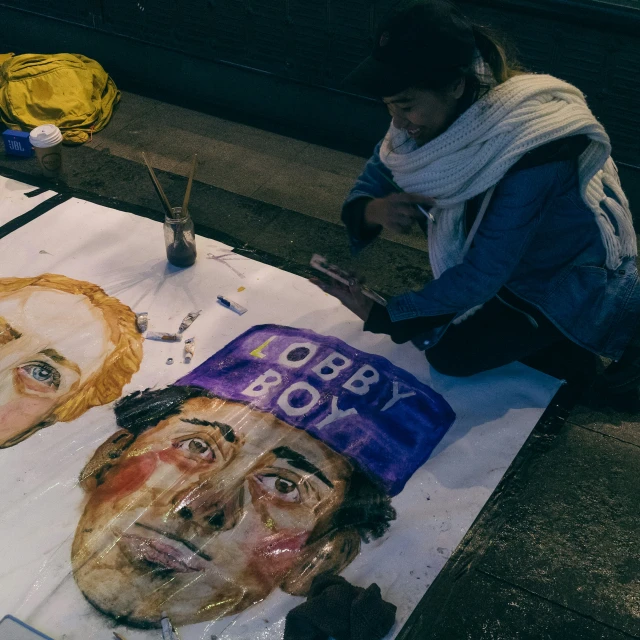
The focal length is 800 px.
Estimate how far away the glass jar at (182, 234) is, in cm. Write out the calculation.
Edges: (176, 207), (183, 268)
True size parallel to the image plane ≈ 20.9 cm
Size in pixels = √((183 - 176)² + (268 - 207)²) = 61 px
Distance = focal length · true size / size in pixels = 800 · 20.9 / 61 = 274.1 cm
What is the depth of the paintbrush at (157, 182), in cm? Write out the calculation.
Edges: (143, 152), (171, 218)
True size parallel to the image plane ≈ 23.7 cm
Size in pixels = √((171 - 143)² + (218 - 152)²) = 72 px
Distance = focal length · true size / size in pixels = 800 · 23.7 / 72 = 263.3 cm
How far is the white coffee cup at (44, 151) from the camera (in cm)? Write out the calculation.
Edges: (46, 124), (46, 176)
True size parallel to the image plane ≈ 20.8 cm
Size in pixels = 176 - 124 = 52 px
Distance = focal length · true size / size in pixels = 800 · 20.8 / 52 = 320.0 cm
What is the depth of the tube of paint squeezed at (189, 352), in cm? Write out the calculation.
Edges: (189, 338), (188, 364)
True size parallel to the image plane ≈ 7.9 cm
Size in pixels = √((189 - 188)² + (364 - 338)²) = 26 px
Distance = focal length · true size / size in pixels = 800 · 7.9 / 26 = 243.1 cm
